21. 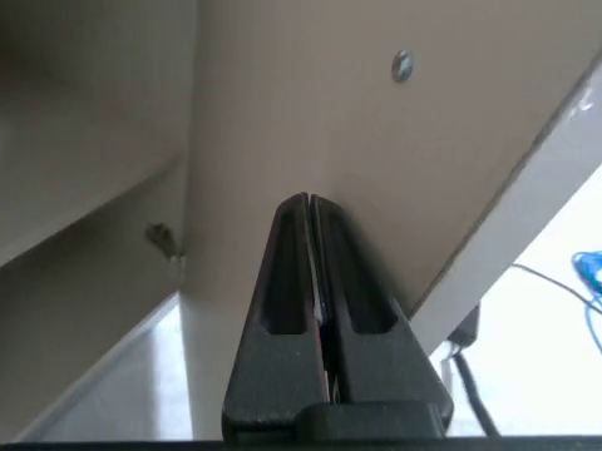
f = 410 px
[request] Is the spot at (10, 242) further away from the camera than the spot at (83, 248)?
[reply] No.
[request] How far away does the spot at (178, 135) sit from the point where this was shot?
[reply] Approximately 19.5 inches.
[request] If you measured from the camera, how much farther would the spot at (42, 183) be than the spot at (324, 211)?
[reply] Approximately 9.8 inches.
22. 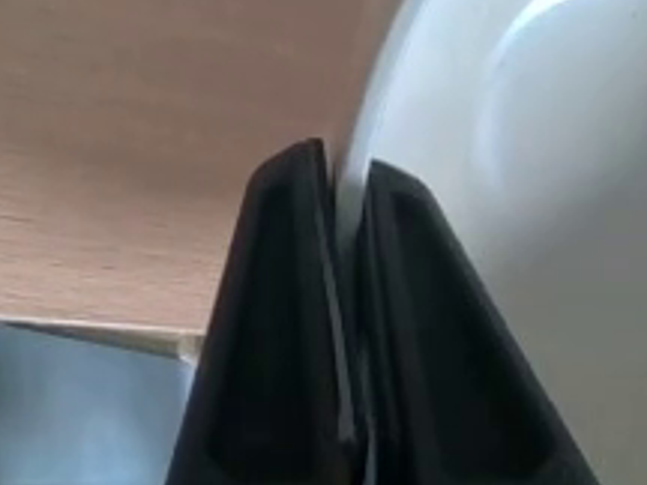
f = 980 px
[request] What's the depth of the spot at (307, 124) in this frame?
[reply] Approximately 8.4 inches.
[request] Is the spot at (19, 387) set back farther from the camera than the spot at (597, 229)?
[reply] Yes.
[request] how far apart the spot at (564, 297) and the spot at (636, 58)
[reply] Approximately 1.7 inches.
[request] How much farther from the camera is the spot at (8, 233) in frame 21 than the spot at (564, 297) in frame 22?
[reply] 5.7 inches.
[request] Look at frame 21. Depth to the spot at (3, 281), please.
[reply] Approximately 22.5 inches.
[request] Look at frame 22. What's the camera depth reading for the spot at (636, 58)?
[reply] Approximately 6.8 inches.
